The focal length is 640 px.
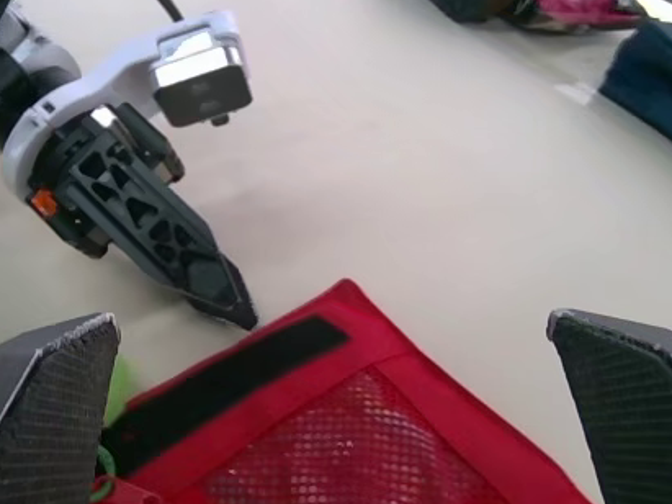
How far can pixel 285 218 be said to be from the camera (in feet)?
1.155

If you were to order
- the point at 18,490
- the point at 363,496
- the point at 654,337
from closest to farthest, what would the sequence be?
1. the point at 18,490
2. the point at 654,337
3. the point at 363,496

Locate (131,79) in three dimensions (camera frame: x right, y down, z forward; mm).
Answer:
(-93, -78, 284)

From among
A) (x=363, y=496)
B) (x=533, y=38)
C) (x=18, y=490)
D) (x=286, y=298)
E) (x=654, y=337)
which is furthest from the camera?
(x=533, y=38)

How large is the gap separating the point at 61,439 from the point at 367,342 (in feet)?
0.733

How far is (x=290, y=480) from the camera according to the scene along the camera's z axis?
232mm

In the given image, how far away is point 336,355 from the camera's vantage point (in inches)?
11.08

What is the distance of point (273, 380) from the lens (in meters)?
0.266

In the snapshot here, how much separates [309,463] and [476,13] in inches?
19.14

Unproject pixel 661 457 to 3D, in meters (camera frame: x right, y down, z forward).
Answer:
(0.039, 0.025, 0.078)

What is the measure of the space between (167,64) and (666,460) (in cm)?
25.7

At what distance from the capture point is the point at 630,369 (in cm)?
8.4

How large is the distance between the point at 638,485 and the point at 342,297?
0.235 metres

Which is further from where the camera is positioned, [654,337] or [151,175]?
[151,175]

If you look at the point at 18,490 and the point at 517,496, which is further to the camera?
the point at 517,496

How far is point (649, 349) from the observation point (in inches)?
3.22

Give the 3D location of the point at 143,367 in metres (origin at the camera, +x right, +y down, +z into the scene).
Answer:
(-0.084, 0.050, 0.267)

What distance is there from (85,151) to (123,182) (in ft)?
0.068

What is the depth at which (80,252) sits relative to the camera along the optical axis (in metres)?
0.310

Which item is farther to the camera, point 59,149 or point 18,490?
point 59,149

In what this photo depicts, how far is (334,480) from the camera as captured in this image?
0.771 feet

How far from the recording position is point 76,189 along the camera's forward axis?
262 millimetres
